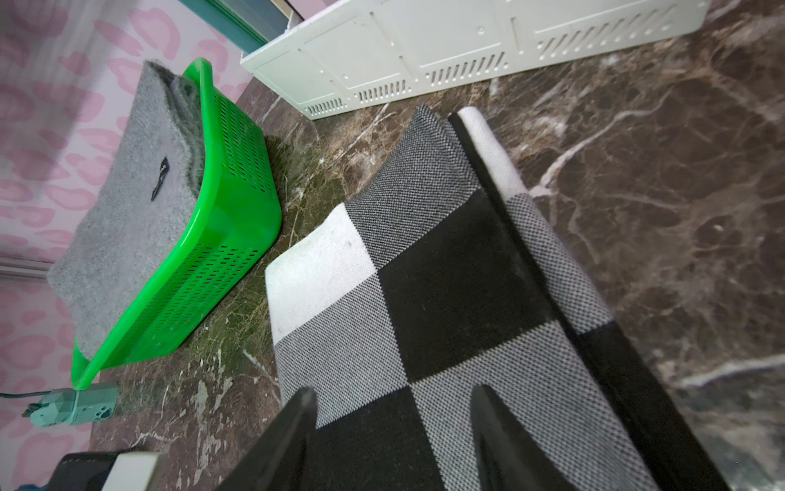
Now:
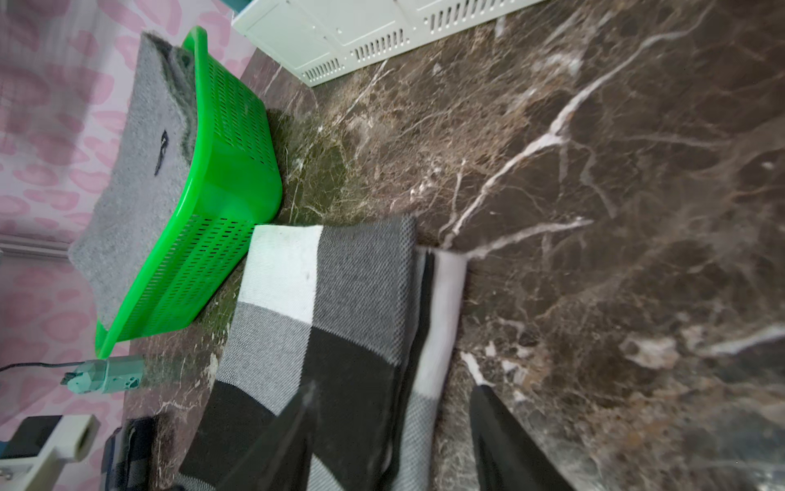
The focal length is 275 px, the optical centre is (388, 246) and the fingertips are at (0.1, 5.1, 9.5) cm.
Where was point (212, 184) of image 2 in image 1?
[216, 214]
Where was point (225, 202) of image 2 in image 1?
[227, 230]
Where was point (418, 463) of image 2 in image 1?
out of view
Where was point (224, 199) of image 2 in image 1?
[226, 228]
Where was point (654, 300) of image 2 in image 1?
[634, 338]
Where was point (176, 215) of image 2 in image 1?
[180, 244]
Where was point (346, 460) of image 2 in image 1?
out of view
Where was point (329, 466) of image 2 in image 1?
out of view
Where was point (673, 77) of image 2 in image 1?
[642, 148]
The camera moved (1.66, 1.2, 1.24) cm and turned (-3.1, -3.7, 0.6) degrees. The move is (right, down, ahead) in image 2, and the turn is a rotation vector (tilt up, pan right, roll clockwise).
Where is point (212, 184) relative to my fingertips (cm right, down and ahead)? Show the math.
Same point in image 1: (216, 214)
Lens distortion: small
With the camera's turn undone = (216, 214) rotated by (3.1, 3.7, -0.6) degrees = (238, 202)
Parallax in x = 238 - 212 = 26 px
Pixels from centre = 238 - 388 = -150 px
Depth = (focal length * move right - pixels from centre * move ahead) / parallax = (275 * 1.66 - (-150) * 1.24) / 26 = (456.5 - (-186)) / 26 = 642.5 / 26 = 24.7 cm
Right of the camera ~ -15.9 cm
Down from the camera ~ -5.2 cm
Offset = (right, down, depth) - fingertips = (-15.9, -5.2, 24.7) - (0.1, 5.1, 9.5) = (-16.0, -10.3, 15.2) cm
Between the fingers? no
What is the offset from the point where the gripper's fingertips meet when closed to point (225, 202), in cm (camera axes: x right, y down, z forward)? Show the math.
Same point in image 1: (227, 230)
Lens distortion: small
With the camera's turn undone = (227, 230) rotated by (3.1, 3.7, -0.6) degrees = (249, 217)
Parallax in x = 249 - 225 = 24 px
Pixels from centre = 249 - 388 = -139 px
Depth = (focal length * move right - pixels from centre * move ahead) / parallax = (275 * 1.66 - (-139) * 1.24) / 24 = (456.5 - (-172.36)) / 24 = 628.86 / 24 = 26.2 cm
Right of the camera ~ -15.6 cm
Down from the camera ~ -3.9 cm
Offset = (right, down, depth) - fingertips = (-15.6, -3.9, 26.2) - (0.1, 5.1, 9.5) = (-15.7, -9.0, 16.7) cm
Between the fingers? no
